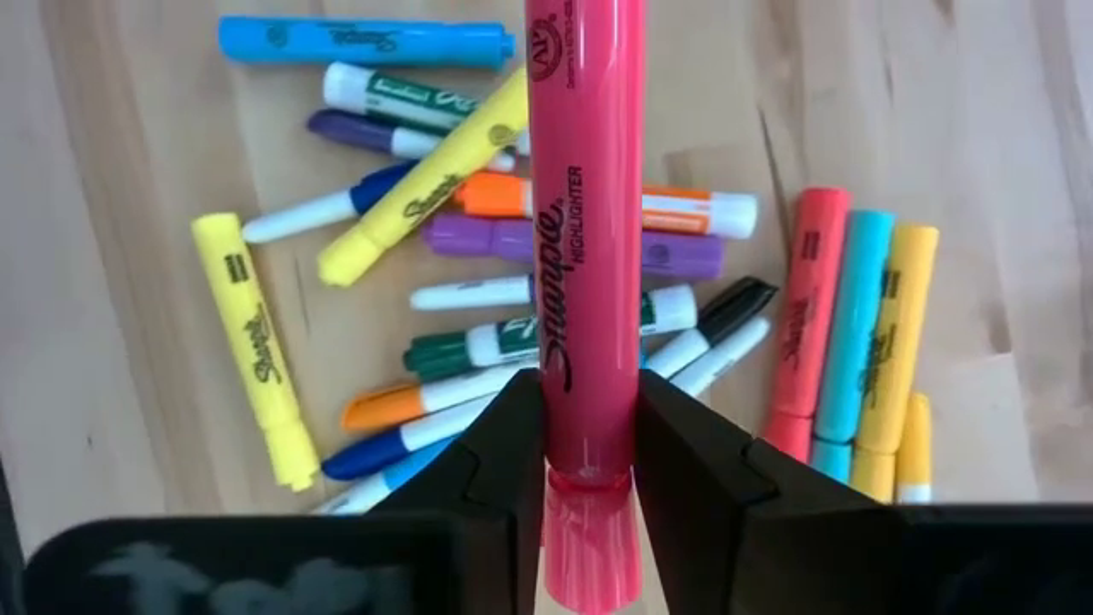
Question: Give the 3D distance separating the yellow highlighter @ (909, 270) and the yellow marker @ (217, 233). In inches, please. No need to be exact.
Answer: Somewhere around 11 in.

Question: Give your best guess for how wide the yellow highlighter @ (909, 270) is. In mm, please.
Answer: Around 16 mm across.

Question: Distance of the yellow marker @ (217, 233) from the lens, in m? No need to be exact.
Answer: About 0.23 m from the camera.

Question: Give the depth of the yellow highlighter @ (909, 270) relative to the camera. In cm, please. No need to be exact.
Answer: That's 22 cm.

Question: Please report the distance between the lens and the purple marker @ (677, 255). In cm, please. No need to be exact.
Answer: It's 22 cm away.

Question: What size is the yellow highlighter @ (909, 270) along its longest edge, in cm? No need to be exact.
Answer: 9 cm end to end.

